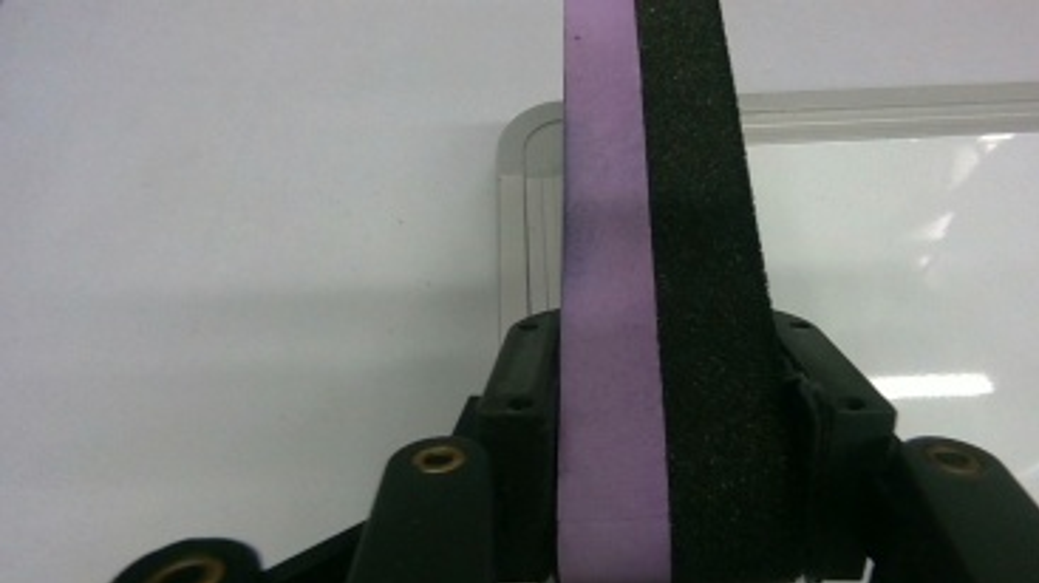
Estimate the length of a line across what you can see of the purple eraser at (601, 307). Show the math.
Physical size ≈ 1.3 cm
Edges: (561, 307), (655, 307)
Size in pixels = 655 - 561 = 94 px
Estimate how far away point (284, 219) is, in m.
0.16
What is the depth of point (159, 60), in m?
0.19
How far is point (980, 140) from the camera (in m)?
0.16
